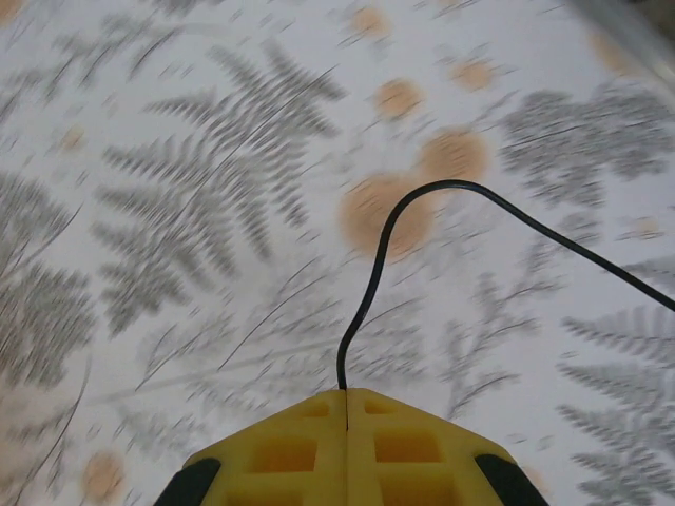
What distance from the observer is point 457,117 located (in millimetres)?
192

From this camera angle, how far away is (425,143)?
0.191 meters

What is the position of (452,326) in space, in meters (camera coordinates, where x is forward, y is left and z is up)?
(0.182, -0.050, -0.033)

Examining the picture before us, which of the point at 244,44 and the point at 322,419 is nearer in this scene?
the point at 322,419

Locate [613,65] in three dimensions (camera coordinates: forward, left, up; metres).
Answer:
(0.190, -0.127, 0.087)

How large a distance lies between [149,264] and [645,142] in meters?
0.236

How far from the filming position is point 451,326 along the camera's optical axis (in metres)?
0.182

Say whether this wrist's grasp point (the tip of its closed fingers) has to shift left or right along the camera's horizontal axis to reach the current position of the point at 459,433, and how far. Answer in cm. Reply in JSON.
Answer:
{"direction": "right", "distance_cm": 1.9}

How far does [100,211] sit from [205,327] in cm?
7.7

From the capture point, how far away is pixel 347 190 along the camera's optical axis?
191mm

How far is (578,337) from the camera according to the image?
17.8cm

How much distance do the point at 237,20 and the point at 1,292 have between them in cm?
17.5

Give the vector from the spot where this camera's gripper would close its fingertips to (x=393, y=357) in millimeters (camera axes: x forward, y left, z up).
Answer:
(89, -22, -11)

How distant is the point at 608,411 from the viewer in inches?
6.87

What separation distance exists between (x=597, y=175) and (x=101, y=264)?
234 mm

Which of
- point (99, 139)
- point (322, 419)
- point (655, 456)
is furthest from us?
point (99, 139)

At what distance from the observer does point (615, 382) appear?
0.576ft

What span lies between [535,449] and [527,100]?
6.15 inches

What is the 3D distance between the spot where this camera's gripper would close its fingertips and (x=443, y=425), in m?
0.028

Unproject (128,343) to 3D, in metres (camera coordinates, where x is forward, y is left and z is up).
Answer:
(0.190, 0.099, -0.042)

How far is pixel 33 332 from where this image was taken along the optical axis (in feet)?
0.632

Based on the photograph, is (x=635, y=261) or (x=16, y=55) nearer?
(x=635, y=261)

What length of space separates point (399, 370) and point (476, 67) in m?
0.145

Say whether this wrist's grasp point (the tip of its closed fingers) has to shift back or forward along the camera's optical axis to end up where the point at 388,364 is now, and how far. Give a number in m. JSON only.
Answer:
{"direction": "forward", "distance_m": 0.089}

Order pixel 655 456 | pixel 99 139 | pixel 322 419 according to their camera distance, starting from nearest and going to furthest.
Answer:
1. pixel 322 419
2. pixel 655 456
3. pixel 99 139

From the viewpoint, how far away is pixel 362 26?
199 mm

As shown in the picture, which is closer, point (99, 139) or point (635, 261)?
point (635, 261)
